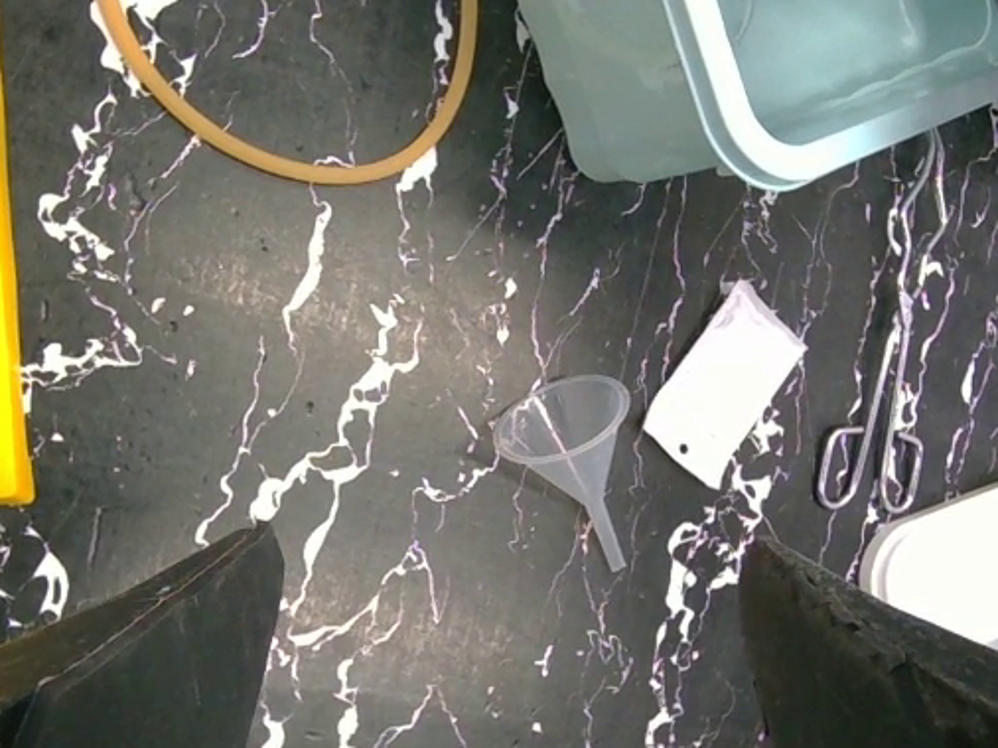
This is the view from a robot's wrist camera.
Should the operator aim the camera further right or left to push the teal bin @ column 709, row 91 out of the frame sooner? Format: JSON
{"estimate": "left"}

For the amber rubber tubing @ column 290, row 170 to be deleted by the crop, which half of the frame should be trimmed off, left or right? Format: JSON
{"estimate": "left"}

